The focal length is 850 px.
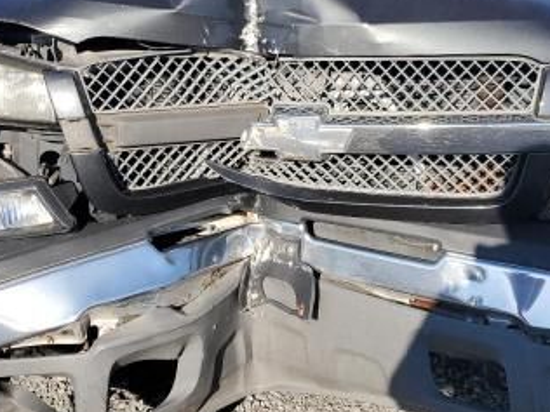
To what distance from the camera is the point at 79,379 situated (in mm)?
2082

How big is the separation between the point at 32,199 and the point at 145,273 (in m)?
0.34

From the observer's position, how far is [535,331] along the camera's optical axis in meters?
1.99

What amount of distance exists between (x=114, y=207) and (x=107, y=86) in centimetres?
30

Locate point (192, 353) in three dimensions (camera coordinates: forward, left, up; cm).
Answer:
(214, 20, -36)

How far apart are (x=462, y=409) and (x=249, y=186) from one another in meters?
0.74

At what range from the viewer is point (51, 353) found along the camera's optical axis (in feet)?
7.66

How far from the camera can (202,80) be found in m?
2.05

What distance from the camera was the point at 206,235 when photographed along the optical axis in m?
2.14

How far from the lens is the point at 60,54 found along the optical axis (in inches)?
82.5

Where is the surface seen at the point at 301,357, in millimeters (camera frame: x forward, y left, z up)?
(2248, -72, -390)

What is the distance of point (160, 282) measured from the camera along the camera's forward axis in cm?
207

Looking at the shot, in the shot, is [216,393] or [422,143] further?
[216,393]

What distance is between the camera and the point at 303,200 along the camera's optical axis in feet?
6.78

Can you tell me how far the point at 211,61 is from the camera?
204 cm

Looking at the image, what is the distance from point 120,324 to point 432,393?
79cm

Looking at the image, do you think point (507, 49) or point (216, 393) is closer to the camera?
point (507, 49)

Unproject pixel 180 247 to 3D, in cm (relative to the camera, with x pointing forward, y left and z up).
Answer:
(209, 23, -10)

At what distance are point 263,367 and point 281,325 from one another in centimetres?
15

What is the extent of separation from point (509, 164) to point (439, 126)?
0.81ft
